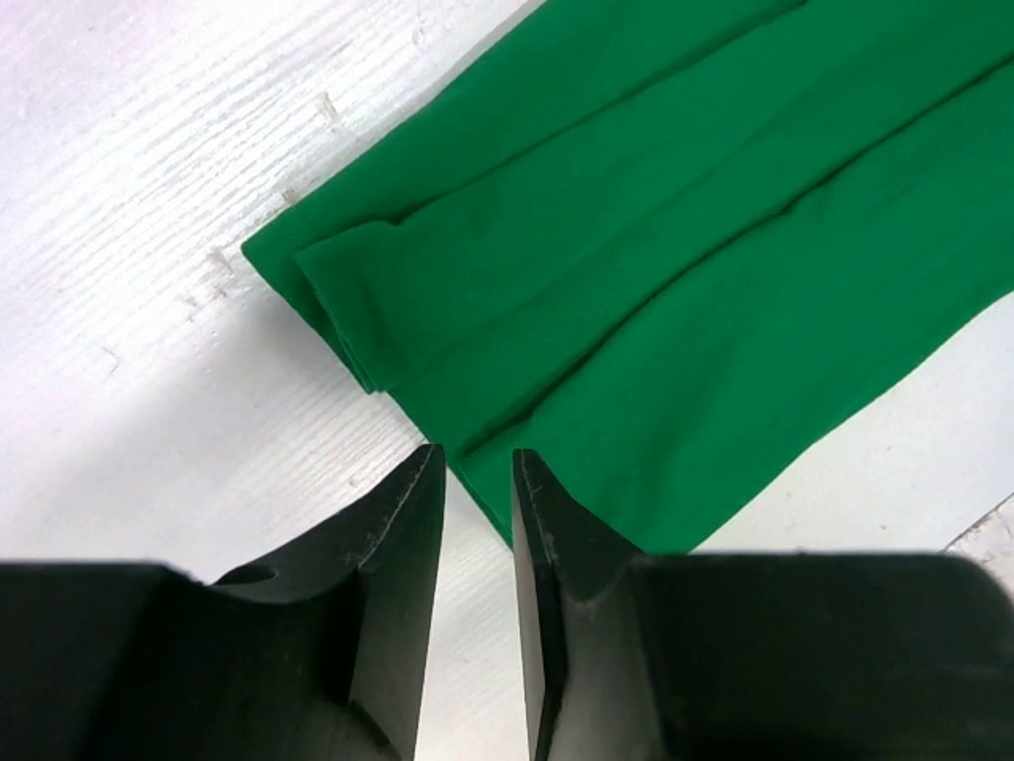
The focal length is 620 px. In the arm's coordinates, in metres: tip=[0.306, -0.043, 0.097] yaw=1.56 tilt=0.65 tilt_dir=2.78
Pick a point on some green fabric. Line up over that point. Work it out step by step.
Green fabric: pixel (677, 229)
Spot straight below the gripper: (431, 381)
Offset right in the picture ≈ 0.091 m
Offset up in the picture ≈ 0.052 m
Picture right, in the arm's axes = (cos(yaw), sin(yaw)) = (cos(1.56), sin(1.56)) = (0.011, 1.000)
Picture up, in the arm's axes = (-sin(yaw), cos(yaw)) = (-1.000, 0.011)
Move = offset right × picture right + offset up × picture up = 0.091 × (0.011, 1.000) + 0.052 × (-1.000, 0.011) = (-0.051, 0.092) m
New position = tip + move = (0.306, -0.043) + (-0.051, 0.092) = (0.255, 0.049) m
Length of the move = √((-0.051)² + 0.092²) = 0.105 m
Lined up before moving (within 0.02 m)? 0.105 ≥ 0.02, so no
